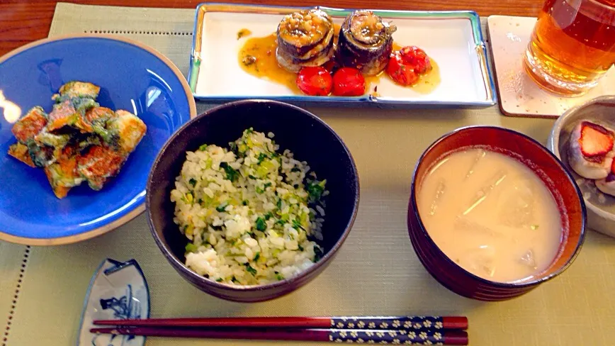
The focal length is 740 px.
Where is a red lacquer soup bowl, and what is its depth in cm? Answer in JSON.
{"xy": [545, 176], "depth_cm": 43.1}
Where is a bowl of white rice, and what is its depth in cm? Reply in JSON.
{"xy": [252, 200], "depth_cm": 42.5}
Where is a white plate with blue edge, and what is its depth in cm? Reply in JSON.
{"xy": [411, 29], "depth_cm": 55.4}
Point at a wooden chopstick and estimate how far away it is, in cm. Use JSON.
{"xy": [308, 322], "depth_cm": 40.9}
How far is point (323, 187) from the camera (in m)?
0.431
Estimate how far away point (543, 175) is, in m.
0.433
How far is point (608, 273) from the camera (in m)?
0.448
